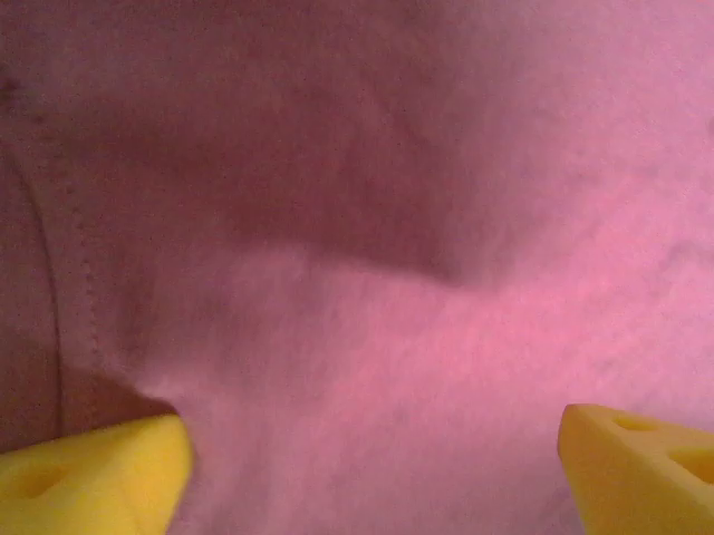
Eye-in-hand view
**Question:** The point at column 223, row 188 — depth? Roughly is fine.
**Answer:** 82 mm.

**Question:** how far away is the point at column 70, row 375 from the camera in this shot
Roughly is fine.
**Answer:** 79 mm or so.

**Question:** How far does the camera sit from the point at column 605, row 473? Roughly is fine.
**Answer:** It's 75 mm away.

**Question:** I want to know how far the point at column 3, row 251 is from the point at column 443, row 420. Roughly is fine.
**Answer:** 113 mm

**Question:** Does the gap between the lens and the point at column 443, row 420 exceed 240 mm?
**Answer:** No

**Question:** Does the gap between the lens and the point at column 3, row 251 exceed 100 mm?
**Answer:** No

**Question:** need distance the point at column 605, row 473 to the point at column 70, row 375
Roughly is fine.
**Answer:** Close to 98 mm.

